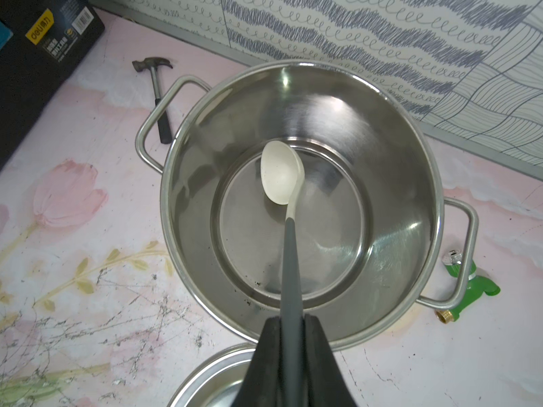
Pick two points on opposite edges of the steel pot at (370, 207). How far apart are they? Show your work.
Physical size ≈ 26.5 cm
Edge pixels: (258, 66), (363, 341)
Size in pixels = √((363 - 258)² + (341 - 66)²) = 294 px
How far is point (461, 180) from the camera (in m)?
0.411
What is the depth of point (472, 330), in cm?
35.0
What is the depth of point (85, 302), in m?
0.328
